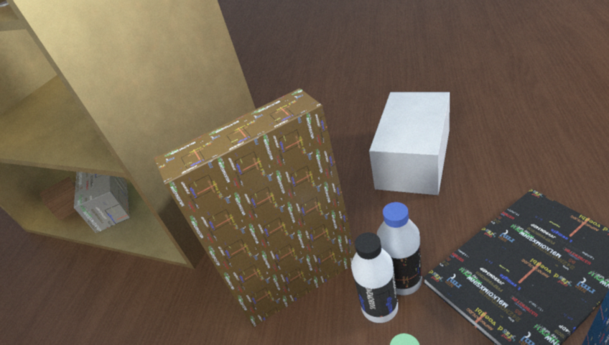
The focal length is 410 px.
Q1. I'd like to know how much farther the spot at (447, 37) is than the spot at (61, 175) from where the camera is.
A) 7 inches B) 14 inches
A1. A) 7 inches

Q2. What's the depth of the box at pixel (411, 143) in this frame?
A) 26 inches B) 56 inches C) 122 inches D) 12 inches
A2. A) 26 inches

Q3. how far away is the bottle at pixel (374, 279) from the camera in this shot
A) 19 inches B) 33 inches C) 11 inches
A3. A) 19 inches

Q4. What is the depth value of the spot at (91, 238)?
A) 56 inches B) 31 inches
A4. B) 31 inches

